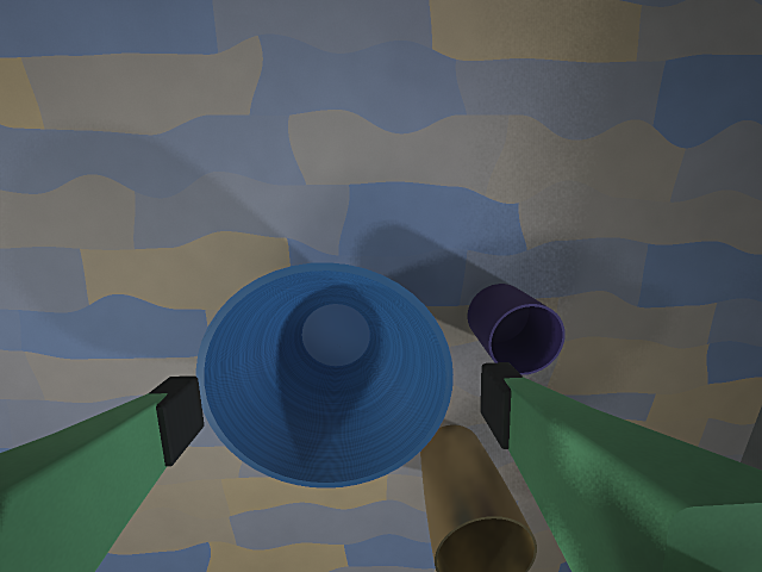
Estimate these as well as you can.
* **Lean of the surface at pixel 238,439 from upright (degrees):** 23°
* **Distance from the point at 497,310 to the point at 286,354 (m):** 0.150 m
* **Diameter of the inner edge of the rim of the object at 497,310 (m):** 0.047 m
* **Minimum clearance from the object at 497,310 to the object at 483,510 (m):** 0.076 m
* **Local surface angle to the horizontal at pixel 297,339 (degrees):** 52°
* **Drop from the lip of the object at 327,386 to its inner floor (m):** 0.069 m
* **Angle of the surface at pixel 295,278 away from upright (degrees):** 28°
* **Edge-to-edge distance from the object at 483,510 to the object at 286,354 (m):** 0.044 m
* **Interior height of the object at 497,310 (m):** 0.045 m
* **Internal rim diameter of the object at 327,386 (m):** 0.136 m
